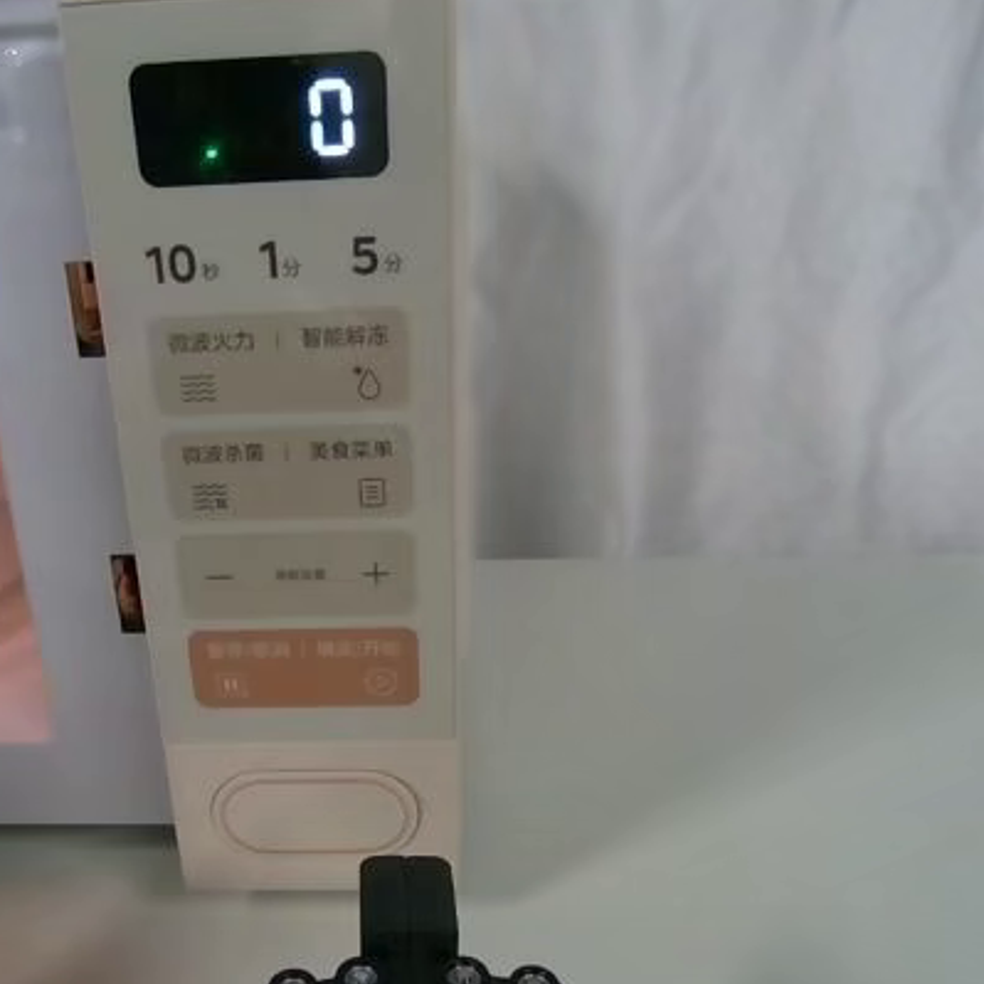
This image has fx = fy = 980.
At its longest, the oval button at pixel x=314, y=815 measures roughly 57 mm.
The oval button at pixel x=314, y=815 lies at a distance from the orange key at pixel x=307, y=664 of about 49 mm.
